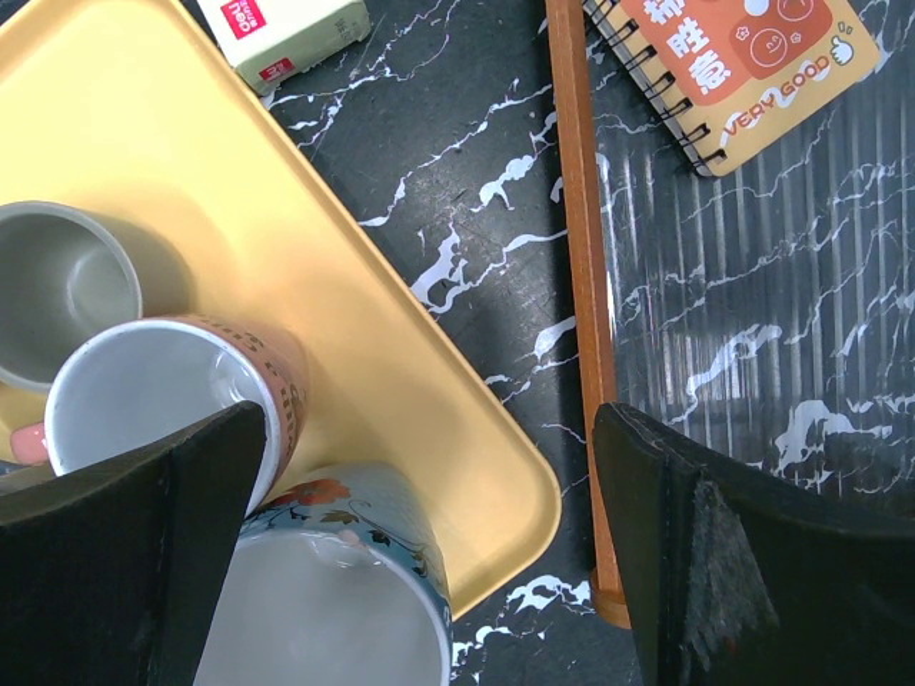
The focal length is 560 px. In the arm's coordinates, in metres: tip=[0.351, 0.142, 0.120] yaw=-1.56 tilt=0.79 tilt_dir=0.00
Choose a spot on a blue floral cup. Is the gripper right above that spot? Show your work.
Blue floral cup: at (342, 600)
Spot straight below the gripper: (430, 365)
Error right in the image ~ -0.035 m
Error up in the image ~ -0.094 m
Image right, in the arm's axes = (cos(yaw), sin(yaw)) = (cos(-1.56), sin(-1.56)) = (0.011, -1.000)
Image up, in the arm's axes = (-sin(yaw), cos(yaw)) = (1.000, 0.011)
Move = error right * image right + error up * image up = -0.035 * (0.011, -1.000) + (-0.094) * (1.000, 0.011) = (-0.094, 0.034) m
New position = tip + move = (0.351, 0.142) + (-0.094, 0.034) = (0.257, 0.176) m
Distance to move = sqrt((-0.094)**2 + 0.034**2) = 0.100 m
Lined up (within 0.02 m)? 0.100 >= 0.02, so no
